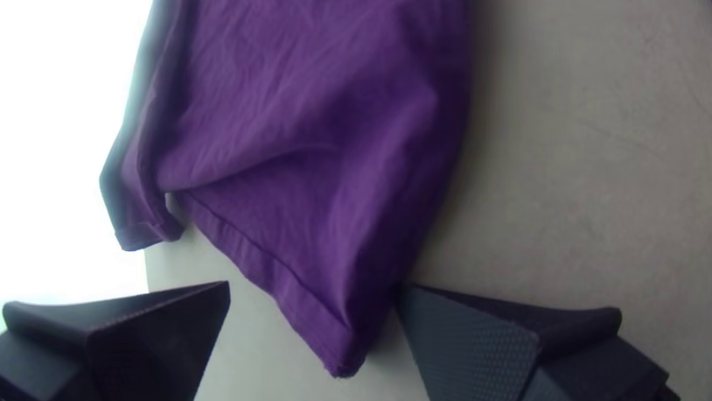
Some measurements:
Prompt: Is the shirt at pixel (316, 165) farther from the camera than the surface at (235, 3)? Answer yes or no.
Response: no

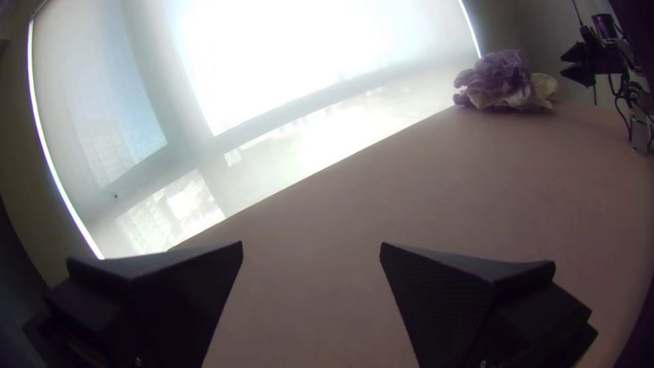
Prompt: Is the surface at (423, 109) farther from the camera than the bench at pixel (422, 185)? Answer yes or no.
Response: yes

